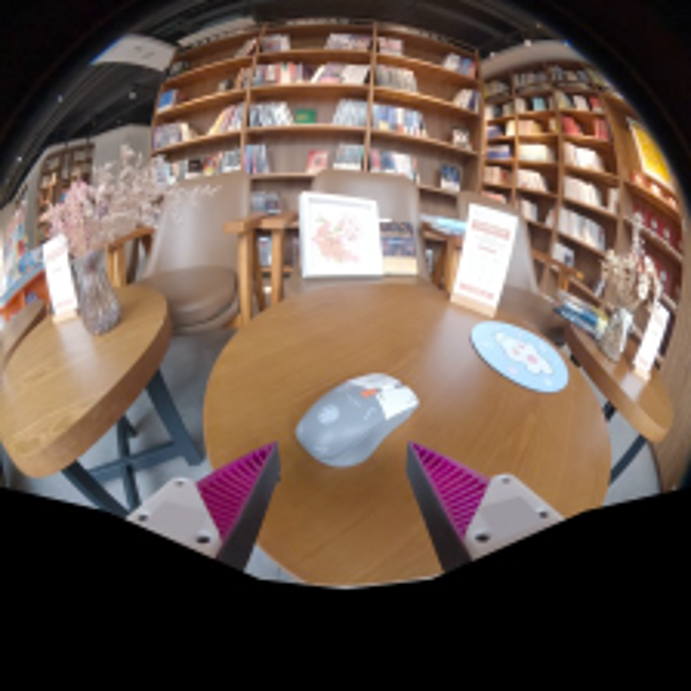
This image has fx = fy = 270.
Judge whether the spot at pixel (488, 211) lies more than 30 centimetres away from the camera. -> Yes.
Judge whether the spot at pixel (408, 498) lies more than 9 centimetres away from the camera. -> Yes.
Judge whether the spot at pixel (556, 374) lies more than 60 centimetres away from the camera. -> No.
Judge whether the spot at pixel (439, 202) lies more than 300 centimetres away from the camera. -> No.
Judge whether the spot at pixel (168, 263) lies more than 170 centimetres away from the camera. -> No.
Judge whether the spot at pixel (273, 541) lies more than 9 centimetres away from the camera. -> Yes.
